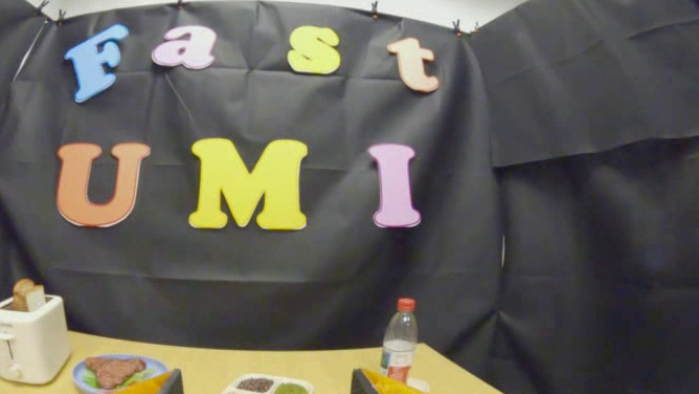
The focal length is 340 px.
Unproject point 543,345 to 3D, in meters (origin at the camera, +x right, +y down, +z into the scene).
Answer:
(0.665, 0.506, 0.850)

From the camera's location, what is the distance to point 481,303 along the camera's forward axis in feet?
3.55

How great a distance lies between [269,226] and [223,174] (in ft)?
0.75

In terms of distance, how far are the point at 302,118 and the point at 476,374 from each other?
122.5 cm

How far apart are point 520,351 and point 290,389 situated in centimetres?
83.5

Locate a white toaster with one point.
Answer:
[26,338]

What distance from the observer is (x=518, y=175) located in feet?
3.62

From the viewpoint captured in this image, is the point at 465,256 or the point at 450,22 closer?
the point at 465,256

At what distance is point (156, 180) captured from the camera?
2.911 feet

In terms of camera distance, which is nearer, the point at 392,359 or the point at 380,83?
the point at 392,359

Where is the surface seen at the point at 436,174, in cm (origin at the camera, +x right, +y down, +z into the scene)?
(30.8, -9.3, 115.4)

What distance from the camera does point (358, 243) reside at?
3.394ft

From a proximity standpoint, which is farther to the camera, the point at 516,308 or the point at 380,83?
the point at 380,83

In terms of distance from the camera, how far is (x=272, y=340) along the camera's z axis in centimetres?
90.5

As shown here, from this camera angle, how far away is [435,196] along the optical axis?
1.14m

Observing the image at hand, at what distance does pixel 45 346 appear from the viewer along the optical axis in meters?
0.35

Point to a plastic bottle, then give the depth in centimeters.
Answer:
[399,341], 54.6 centimeters

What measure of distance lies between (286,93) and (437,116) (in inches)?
21.44

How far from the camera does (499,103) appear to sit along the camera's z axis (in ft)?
3.86
